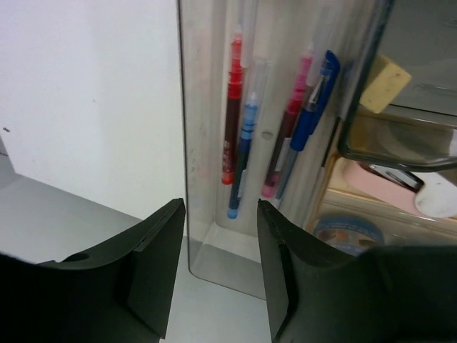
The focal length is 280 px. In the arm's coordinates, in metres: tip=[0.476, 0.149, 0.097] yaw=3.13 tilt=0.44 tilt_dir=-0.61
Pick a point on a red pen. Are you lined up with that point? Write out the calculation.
Red pen: at (235, 75)
Going straight down, the gripper lands at: (260, 138)
Error right in the image ≈ -0.017 m
Error up in the image ≈ 0.047 m
Image right, in the arm's axes = (cos(yaw), sin(yaw)) = (cos(3.13), sin(3.13)) = (-1.000, 0.012)
Image up, in the arm's axes = (-sin(yaw), cos(yaw)) = (-0.012, -1.000)
Move = error right × image right + error up × image up = -0.017 × (-1.000, 0.012) + 0.047 × (-0.012, -1.000) = (0.016, -0.047) m
New position = tip + move = (0.476, 0.149) + (0.016, -0.047) = (0.492, 0.102) m
Length of the move = √(0.016² + (-0.047)²) = 0.050 m
Lined up (within 0.02 m)? 0.050 ≥ 0.02, so no
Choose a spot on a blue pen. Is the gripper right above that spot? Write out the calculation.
Blue pen: at (311, 113)
Going straight down, the gripper lands at: (260, 138)
Error right in the image ≈ 0.035 m
Error up in the image ≈ 0.028 m
Image right, in the arm's axes = (cos(yaw), sin(yaw)) = (cos(3.13), sin(3.13)) = (-1.000, 0.012)
Image up, in the arm's axes = (-sin(yaw), cos(yaw)) = (-0.012, -1.000)
Move = error right × image right + error up × image up = 0.035 × (-1.000, 0.012) + 0.028 × (-0.012, -1.000) = (-0.035, -0.028) m
New position = tip + move = (0.476, 0.149) + (-0.035, -0.028) = (0.441, 0.121) m
Length of the move = √((-0.035)² + (-0.028)²) = 0.045 m
Lined up (within 0.02 m)? 0.045 ≥ 0.02, so no
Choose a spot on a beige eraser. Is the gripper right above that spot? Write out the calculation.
Beige eraser: at (388, 78)
Going straight down, the gripper lands at: (260, 138)
Error right in the image ≈ 0.068 m
Error up in the image ≈ 0.062 m
Image right, in the arm's axes = (cos(yaw), sin(yaw)) = (cos(3.13), sin(3.13)) = (-1.000, 0.012)
Image up, in the arm's axes = (-sin(yaw), cos(yaw)) = (-0.012, -1.000)
Move = error right × image right + error up × image up = 0.068 × (-1.000, 0.012) + 0.062 × (-0.012, -1.000) = (-0.069, -0.061) m
New position = tip + move = (0.476, 0.149) + (-0.069, -0.061) = (0.407, 0.088) m
Length of the move = √((-0.069)² + (-0.061)²) = 0.092 m
Lined up (within 0.02 m)? 0.092 ≥ 0.02, so no
